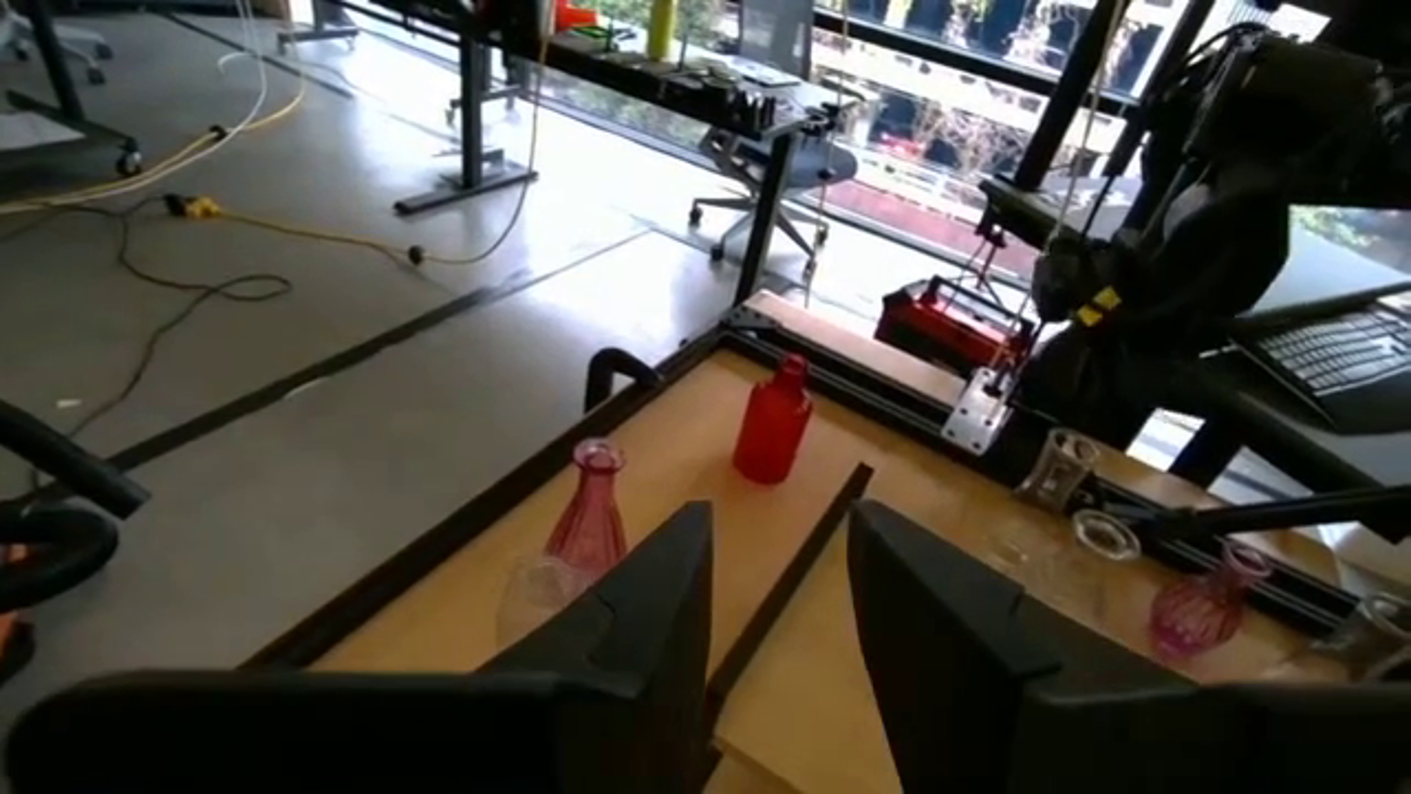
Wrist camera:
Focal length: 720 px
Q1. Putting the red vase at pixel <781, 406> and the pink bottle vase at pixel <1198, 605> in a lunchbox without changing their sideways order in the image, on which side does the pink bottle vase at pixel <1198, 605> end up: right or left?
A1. Right.

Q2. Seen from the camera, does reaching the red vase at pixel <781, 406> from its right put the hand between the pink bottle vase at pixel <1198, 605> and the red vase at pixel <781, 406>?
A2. Yes.

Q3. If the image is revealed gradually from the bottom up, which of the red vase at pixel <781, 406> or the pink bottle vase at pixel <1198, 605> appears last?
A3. The red vase.

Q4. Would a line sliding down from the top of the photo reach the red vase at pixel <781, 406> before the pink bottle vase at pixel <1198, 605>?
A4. Yes.

